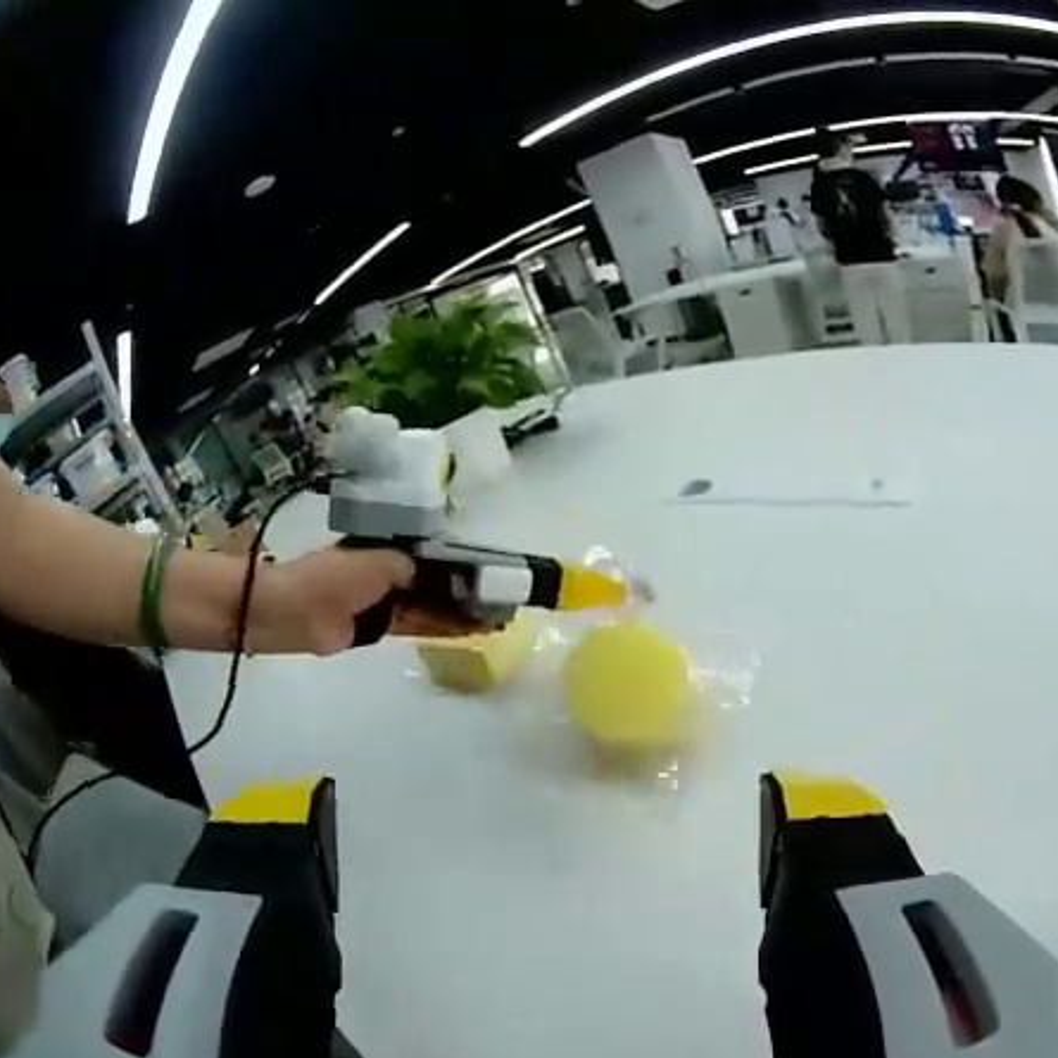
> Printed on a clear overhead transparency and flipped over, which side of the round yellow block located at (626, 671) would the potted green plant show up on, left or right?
right
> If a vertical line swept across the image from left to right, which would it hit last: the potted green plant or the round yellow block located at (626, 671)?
the round yellow block
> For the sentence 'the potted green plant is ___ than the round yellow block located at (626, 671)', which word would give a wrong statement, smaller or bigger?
smaller
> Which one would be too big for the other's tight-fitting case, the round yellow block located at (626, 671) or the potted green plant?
the potted green plant
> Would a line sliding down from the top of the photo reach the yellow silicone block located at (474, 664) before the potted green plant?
no
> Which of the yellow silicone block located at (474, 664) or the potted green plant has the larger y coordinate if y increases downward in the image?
the yellow silicone block
